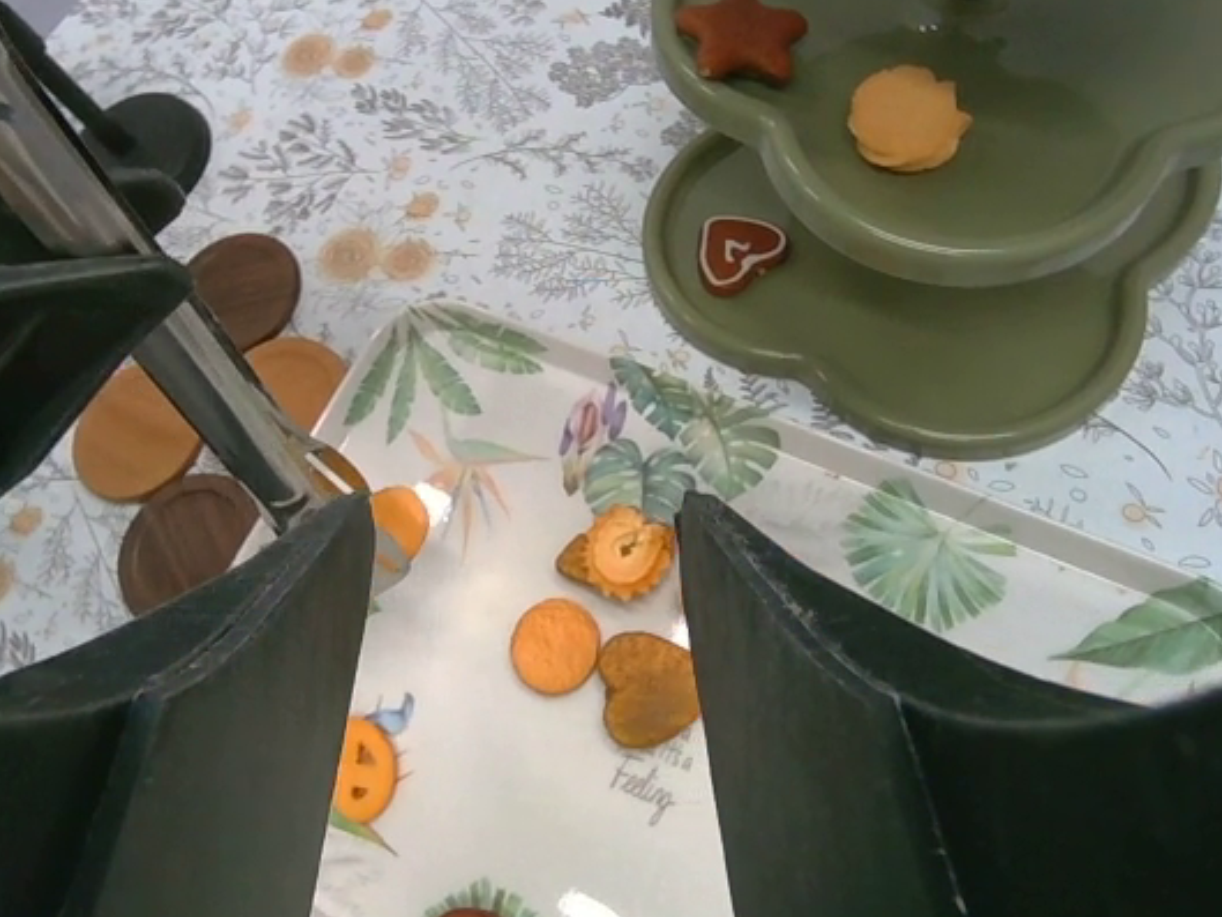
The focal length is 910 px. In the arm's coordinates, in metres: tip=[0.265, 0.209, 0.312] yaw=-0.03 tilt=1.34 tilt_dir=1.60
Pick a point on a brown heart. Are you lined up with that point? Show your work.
Brown heart: pixel (652, 701)
Where the gripper would land if it went straight down: (691, 721)
Offset right in the picture ≈ -0.015 m
Offset up in the picture ≈ 0.008 m
Picture right, in the arm's axes = (cos(yaw), sin(yaw)) = (cos(-0.03), sin(-0.03)) = (1.000, -0.030)
Picture up, in the arm's axes = (-sin(yaw), cos(yaw)) = (0.030, 1.000)
Move = offset right × picture right + offset up × picture up = -0.015 × (1.000, -0.030) + 0.008 × (0.030, 1.000) = (-0.015, 0.008) m
New position = tip + move = (0.265, 0.209) + (-0.015, 0.008) = (0.250, 0.217) m
Length of the move = √((-0.015)² + 0.008²) = 0.017 m
Lined up (within 0.02 m)? 0.017 < 0.02, so yes
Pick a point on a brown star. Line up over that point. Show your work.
Brown star: pixel (744, 35)
Where the gripper would land if it went straight down: (691, 721)
Offset right in the picture ≈ 0.053 m
Offset up in the picture ≈ 0.233 m
Picture right, in the arm's axes = (cos(yaw), sin(yaw)) = (cos(-0.03), sin(-0.03)) = (1.000, -0.030)
Picture up, in the arm's axes = (-sin(yaw), cos(yaw)) = (0.030, 1.000)
Move = offset right × picture right + offset up × picture up = 0.053 × (1.000, -0.030) + 0.233 × (0.030, 1.000) = (0.060, 0.231) m
New position = tip + move = (0.265, 0.209) + (0.060, 0.231) = (0.325, 0.440) m
Length of the move = √(0.060² + 0.231²) = 0.239 m
Already lined up (within 0.02 m)? 0.239 ≥ 0.02, so no
